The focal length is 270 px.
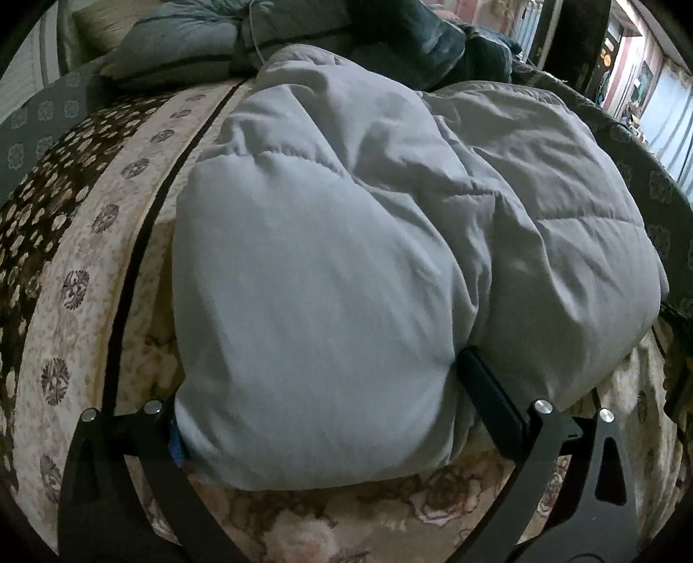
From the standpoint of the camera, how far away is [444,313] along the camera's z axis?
9.6 centimetres

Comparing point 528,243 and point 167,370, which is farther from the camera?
point 167,370

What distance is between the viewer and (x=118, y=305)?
171 millimetres

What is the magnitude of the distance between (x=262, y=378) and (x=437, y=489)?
14.3 cm

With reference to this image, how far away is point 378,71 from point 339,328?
2.480 feet

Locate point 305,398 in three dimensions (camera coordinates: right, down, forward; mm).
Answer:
(-12, 36, 74)

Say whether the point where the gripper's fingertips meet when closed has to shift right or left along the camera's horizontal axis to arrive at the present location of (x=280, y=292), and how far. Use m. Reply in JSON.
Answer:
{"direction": "left", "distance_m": 0.019}

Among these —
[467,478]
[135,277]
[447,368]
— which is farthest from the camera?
[135,277]

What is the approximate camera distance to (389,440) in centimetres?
8.1

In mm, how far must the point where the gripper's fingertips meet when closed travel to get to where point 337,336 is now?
53

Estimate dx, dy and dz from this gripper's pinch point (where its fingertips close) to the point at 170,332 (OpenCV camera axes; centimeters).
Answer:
(-13.2, 0.7, 3.8)

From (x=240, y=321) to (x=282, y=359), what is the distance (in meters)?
0.016

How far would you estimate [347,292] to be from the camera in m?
0.084

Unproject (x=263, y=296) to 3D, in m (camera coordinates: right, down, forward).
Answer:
(-0.024, 0.005, 0.076)

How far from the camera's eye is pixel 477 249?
0.333 ft

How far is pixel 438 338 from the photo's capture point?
0.312 ft

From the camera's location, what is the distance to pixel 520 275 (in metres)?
0.099

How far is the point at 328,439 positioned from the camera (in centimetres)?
7.4

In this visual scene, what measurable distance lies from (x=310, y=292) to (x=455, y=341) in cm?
6.3

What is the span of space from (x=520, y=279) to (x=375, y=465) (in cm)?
9.6

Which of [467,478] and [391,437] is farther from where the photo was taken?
[467,478]

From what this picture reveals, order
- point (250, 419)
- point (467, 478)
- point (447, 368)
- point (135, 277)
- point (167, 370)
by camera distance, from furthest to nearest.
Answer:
1. point (135, 277)
2. point (167, 370)
3. point (467, 478)
4. point (447, 368)
5. point (250, 419)

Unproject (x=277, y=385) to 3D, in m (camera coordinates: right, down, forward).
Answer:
(-0.020, 0.031, 0.072)

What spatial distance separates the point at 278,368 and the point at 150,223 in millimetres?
257

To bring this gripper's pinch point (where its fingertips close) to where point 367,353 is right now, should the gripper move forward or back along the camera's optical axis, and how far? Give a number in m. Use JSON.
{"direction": "back", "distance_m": 0.047}

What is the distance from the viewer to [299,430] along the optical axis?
0.236ft

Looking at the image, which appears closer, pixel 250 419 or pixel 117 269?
pixel 250 419
